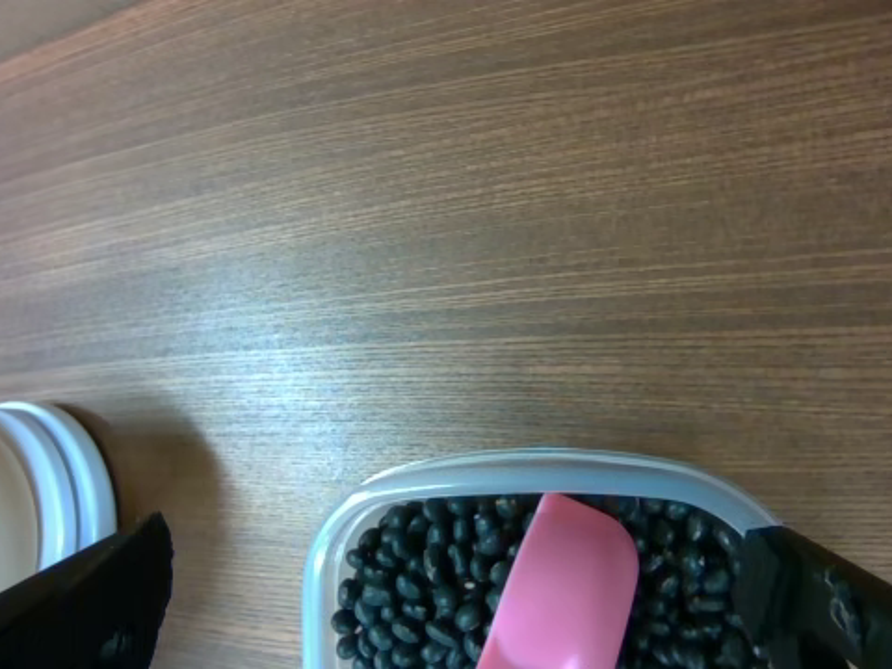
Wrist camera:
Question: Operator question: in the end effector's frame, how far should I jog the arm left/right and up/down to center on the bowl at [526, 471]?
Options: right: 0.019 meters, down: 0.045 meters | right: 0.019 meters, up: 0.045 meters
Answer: right: 0.019 meters, down: 0.045 meters

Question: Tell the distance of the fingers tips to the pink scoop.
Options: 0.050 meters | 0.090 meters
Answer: 0.090 meters

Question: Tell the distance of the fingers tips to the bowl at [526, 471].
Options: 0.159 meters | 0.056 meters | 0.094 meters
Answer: 0.094 meters

